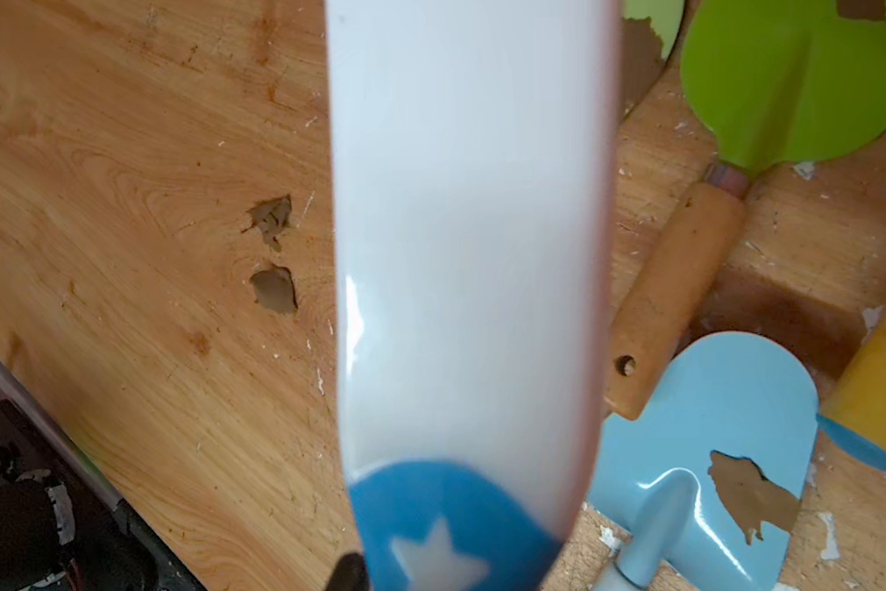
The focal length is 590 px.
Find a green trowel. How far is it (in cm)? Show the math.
Position in the image: (814, 30)
Endpoints: (685, 37), (826, 159)
Size in the image = √((826 - 685)² + (159 - 37)²) = 186 px
Real size ≈ 6.2 cm
Depth = focal length · real size / size in the image = 590 · 6.2 / 186 = 19.7 cm
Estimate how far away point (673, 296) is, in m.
0.200
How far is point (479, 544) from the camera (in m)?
0.068
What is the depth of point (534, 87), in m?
0.055
